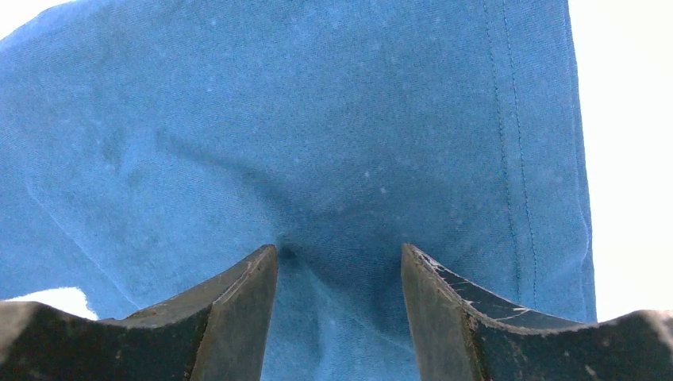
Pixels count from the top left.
<question>how far do I still have to push forward to be even with the navy cloth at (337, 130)
I need it in inches. Reply in plain English.</question>
<answer>Around 1.5 inches forward.</answer>
<question>For this frame, decide whether the end effector is aligned with the navy cloth to within 2 inches. Answer yes or no.</question>
<answer>Yes.</answer>
